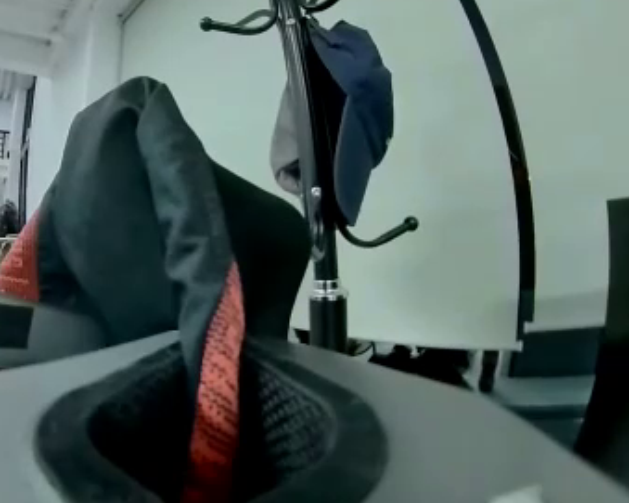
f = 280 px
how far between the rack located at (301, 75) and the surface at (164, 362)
36 centimetres
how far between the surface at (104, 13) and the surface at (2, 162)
633 centimetres
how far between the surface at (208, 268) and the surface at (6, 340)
9 centimetres
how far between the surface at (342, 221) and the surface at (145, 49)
159 centimetres
